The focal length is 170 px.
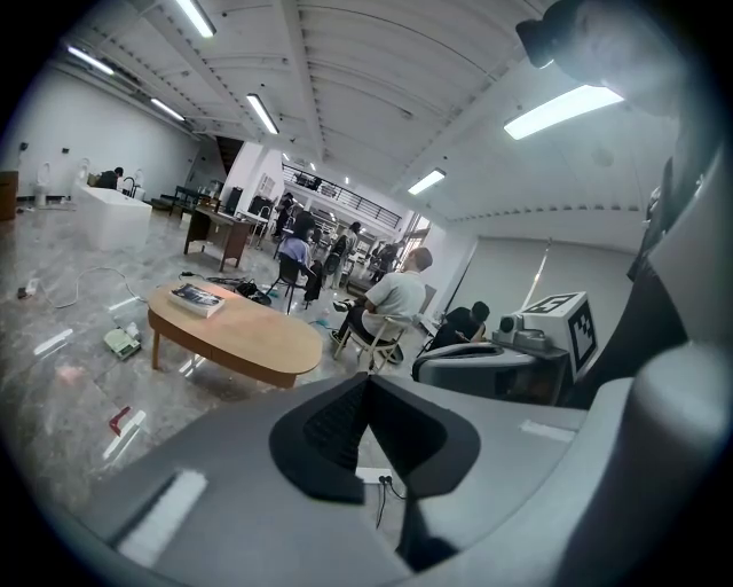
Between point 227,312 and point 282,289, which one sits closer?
point 227,312

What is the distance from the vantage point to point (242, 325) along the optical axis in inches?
31.22

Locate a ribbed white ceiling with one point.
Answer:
(367, 80)

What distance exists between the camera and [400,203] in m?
4.24

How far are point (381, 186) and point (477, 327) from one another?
3971 mm

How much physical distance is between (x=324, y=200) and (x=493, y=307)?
5439 mm

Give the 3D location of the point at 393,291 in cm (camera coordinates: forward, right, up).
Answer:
(129.9, 20.8, -0.6)

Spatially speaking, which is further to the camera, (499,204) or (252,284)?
(499,204)

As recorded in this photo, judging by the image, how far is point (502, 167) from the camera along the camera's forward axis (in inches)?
65.99

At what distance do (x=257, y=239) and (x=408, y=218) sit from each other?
4547 mm

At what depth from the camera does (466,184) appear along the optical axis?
8.252ft

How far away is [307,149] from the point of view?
137.02 inches

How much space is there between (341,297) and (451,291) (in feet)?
8.51

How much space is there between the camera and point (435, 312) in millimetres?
3967

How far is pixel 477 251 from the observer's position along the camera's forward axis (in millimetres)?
3587

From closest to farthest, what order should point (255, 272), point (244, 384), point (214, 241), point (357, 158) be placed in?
point (244, 384) → point (214, 241) → point (255, 272) → point (357, 158)

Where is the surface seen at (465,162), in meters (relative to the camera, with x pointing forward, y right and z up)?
(2.008, 1.478, 1.914)

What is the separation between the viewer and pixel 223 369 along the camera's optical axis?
2.986 feet
